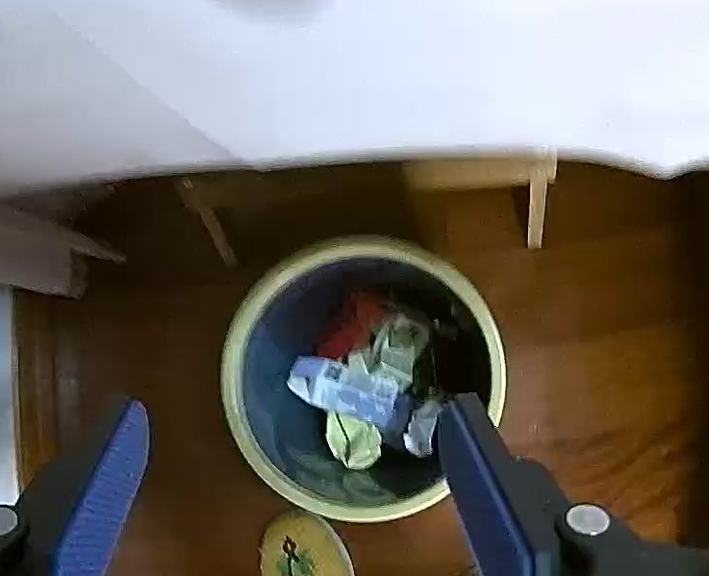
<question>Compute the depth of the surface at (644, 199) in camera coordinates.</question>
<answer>Its depth is about 67.0 cm.</answer>
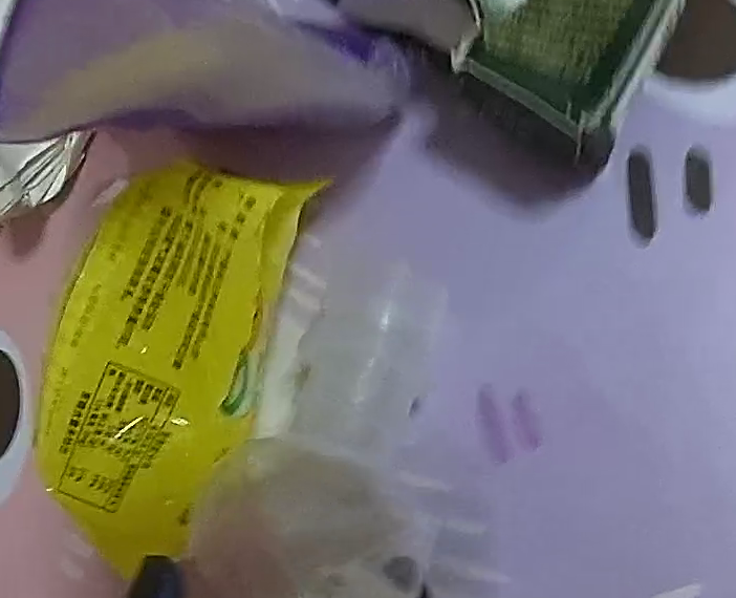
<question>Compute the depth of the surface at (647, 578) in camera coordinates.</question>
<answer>Its depth is about 11.3 cm.</answer>
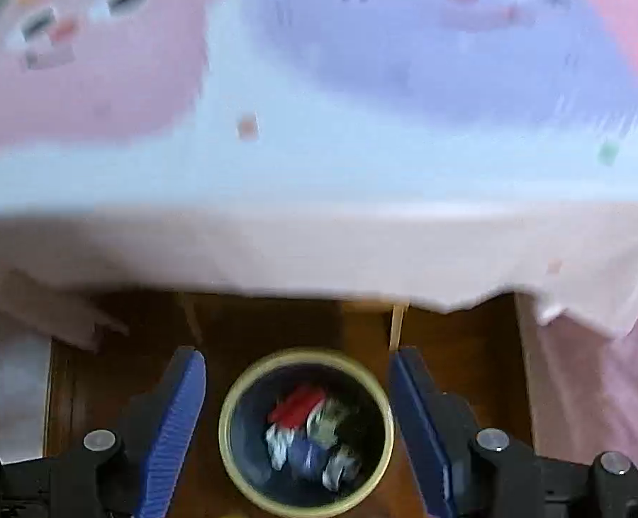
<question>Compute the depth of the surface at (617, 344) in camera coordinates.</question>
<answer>Its depth is about 33.3 cm.</answer>
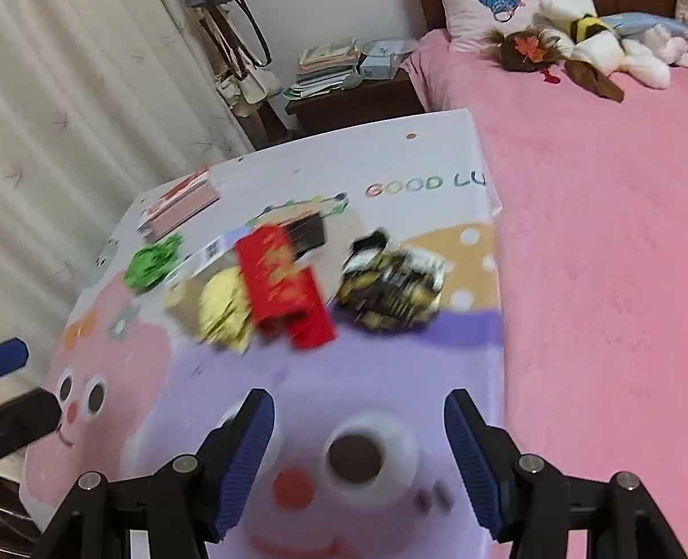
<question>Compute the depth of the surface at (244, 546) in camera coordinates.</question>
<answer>Its depth is about 19.1 cm.</answer>
